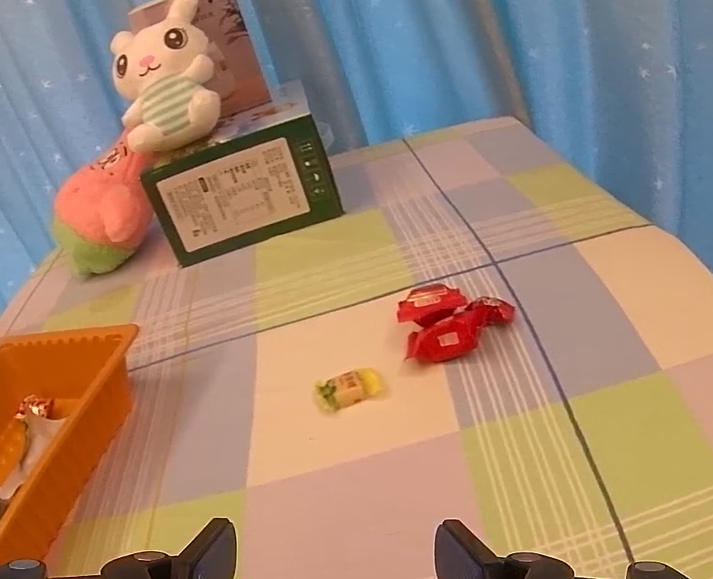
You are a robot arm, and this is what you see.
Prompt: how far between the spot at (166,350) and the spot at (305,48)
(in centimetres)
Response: 51.6 centimetres

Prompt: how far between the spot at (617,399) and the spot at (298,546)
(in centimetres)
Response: 22.5 centimetres

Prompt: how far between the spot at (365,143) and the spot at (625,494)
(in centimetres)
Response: 72.0 centimetres

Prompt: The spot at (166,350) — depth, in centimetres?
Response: 51.9 centimetres

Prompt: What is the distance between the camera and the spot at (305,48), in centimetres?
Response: 79.6 centimetres

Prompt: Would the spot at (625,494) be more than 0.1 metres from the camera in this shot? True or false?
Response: true

